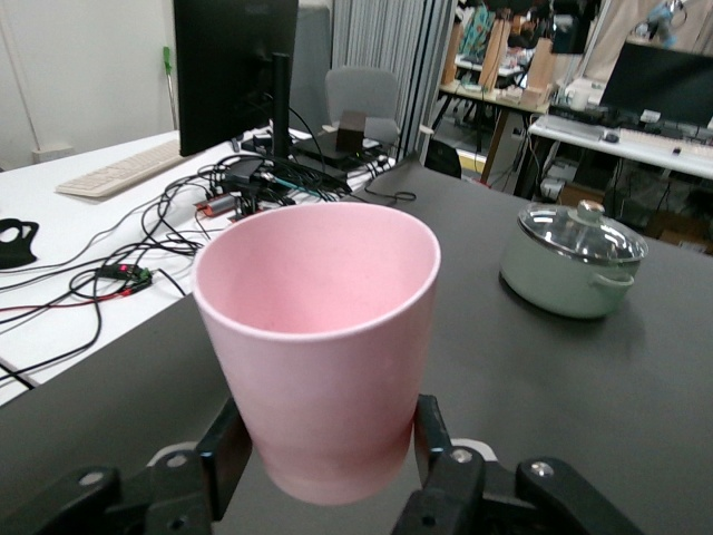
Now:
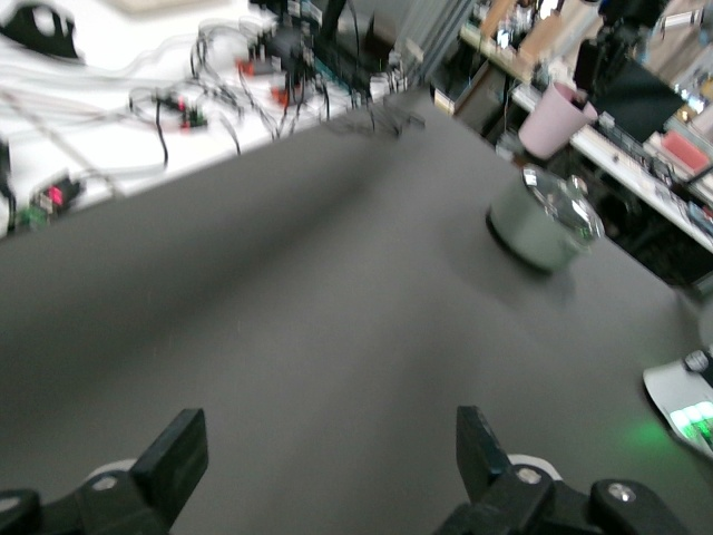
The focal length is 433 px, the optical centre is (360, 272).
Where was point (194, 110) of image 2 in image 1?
[138, 272]
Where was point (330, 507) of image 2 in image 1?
out of view
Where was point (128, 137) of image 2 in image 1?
[61, 323]
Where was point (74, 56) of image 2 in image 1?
[27, 259]
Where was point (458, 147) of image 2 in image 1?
[459, 207]
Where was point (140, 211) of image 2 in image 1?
[49, 405]
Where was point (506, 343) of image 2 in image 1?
[542, 445]
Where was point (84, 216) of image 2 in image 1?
out of view
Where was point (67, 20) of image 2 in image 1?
[30, 224]
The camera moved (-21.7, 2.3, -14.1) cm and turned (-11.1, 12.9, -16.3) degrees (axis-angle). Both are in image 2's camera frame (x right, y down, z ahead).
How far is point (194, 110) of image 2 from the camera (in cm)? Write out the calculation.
Match in image 1: (138, 272)
Lens distortion: small
Without the rotation = (138, 272) rotated by (11.1, -12.9, 16.3) degrees = (10, 89)
Shift in x = 10 - 194 = -184 px
Pixels from centre = 10 - 360 = -350 px
Depth = (focal length · move right - pixels from centre · move ahead) / shift = (433 · (-21.7) - (-350) · (-14.1)) / (-184) = (-9396.1 - 4935) / (-184) = -14331.1 / (-184) = 77.9 cm
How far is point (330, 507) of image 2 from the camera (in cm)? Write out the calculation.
Match in image 1: out of view, so can't triangulate
Depth by eye ≈ 45.2 cm
